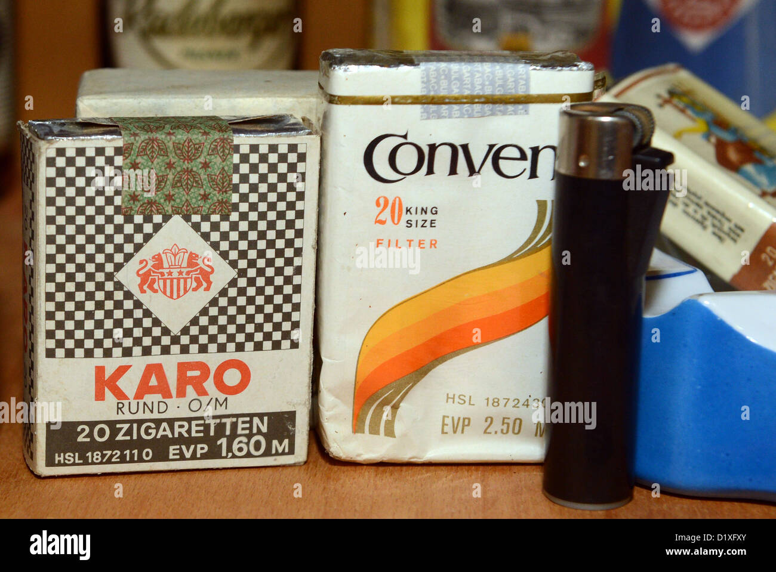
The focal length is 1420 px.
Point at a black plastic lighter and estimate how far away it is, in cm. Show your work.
Location: (598, 297)
Edge pixels: (586, 505), (613, 105)
Size in the image = sqrt((613 - 586)^2 + (505 - 105)^2) = 401 px
Actual size: about 7.5 cm
Depth = focal length * actual size / size in the image = 1420 * 7.5 / 401 = 26.6 cm
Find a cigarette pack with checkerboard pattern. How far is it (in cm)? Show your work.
Location: (168, 292)
Edge pixels: (153, 469), (181, 118)
Size in the image = sqrt((181 - 153)^2 + (469 - 118)^2) = 352 px
Actual size: about 6.8 cm
Depth = focal length * actual size / size in the image = 1420 * 6.8 / 352 = 27.4 cm
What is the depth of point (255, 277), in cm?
27.9
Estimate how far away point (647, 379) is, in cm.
27.6
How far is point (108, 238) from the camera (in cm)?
27.0
